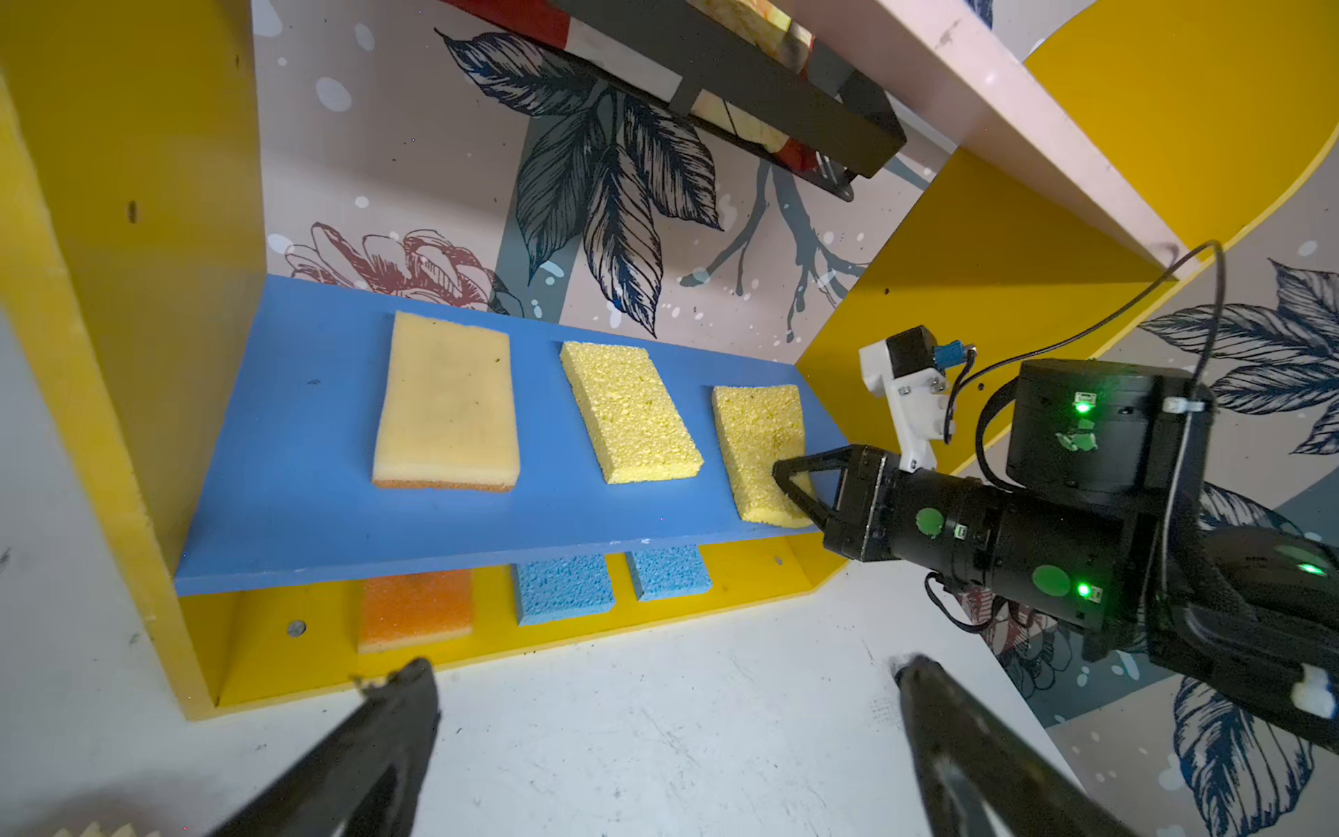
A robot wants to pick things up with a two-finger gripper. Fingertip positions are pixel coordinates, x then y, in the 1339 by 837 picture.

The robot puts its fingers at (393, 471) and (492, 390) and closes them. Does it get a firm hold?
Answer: No

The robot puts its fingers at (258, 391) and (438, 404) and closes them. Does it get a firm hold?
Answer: No

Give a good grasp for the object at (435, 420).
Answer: [[364, 395], [524, 414]]

